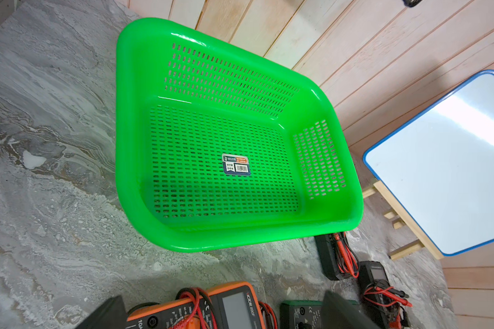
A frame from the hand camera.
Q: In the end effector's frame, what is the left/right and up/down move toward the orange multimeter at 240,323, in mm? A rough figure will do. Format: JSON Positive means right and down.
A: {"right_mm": 20, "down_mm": 153}
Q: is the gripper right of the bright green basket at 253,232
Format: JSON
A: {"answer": false}
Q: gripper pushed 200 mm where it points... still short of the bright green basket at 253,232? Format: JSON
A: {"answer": false}
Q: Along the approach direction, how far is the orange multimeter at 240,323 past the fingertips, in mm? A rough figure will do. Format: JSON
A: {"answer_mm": 84}
